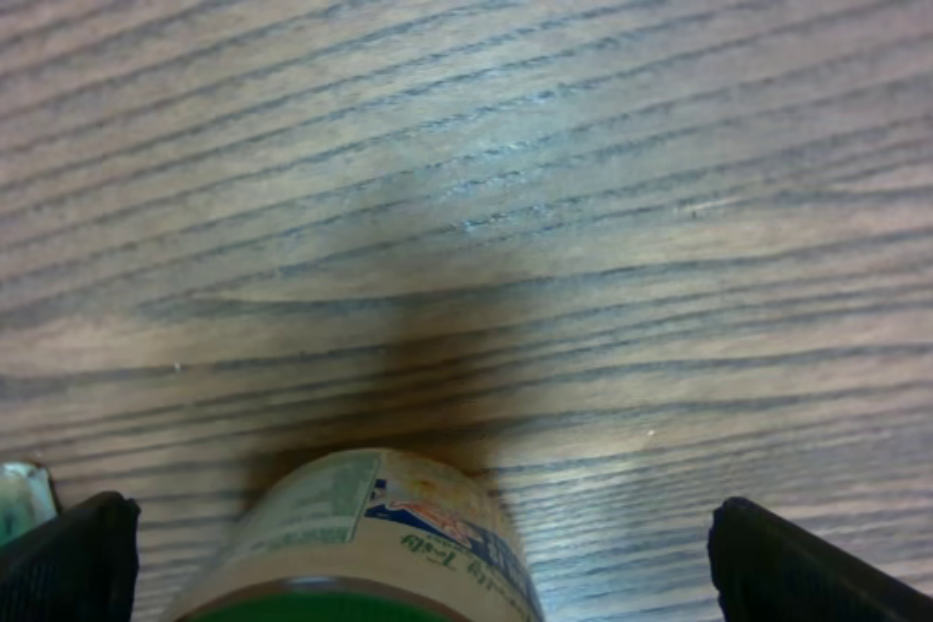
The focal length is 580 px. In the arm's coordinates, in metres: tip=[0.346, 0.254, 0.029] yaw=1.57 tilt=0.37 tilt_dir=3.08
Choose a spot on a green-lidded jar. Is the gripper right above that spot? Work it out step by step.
Green-lidded jar: pixel (373, 550)
Going straight down, the gripper lands at: (435, 526)
Gap right in the picture ≈ -0.009 m
Gap up in the picture ≈ 0.003 m
Picture right, in the arm's axes = (cos(yaw), sin(yaw)) = (cos(1.57), sin(1.57)) = (0.001, 1.000)
Picture up, in the arm's axes = (-sin(yaw), cos(yaw)) = (-1.000, 0.001)
Move = gap right * picture right + gap up * picture up = -0.009 * (0.001, 1.000) + 0.003 * (-1.000, 0.001) = (-0.003, -0.009) m
Goal = tip + move = (0.346, 0.254) + (-0.003, -0.009) = (0.343, 0.245) m
Length of the move = sqrt((-0.003)^2 + (-0.009)^2) = 0.009 m
Lined up (within 0.02 m)? 0.009 < 0.02, so yes
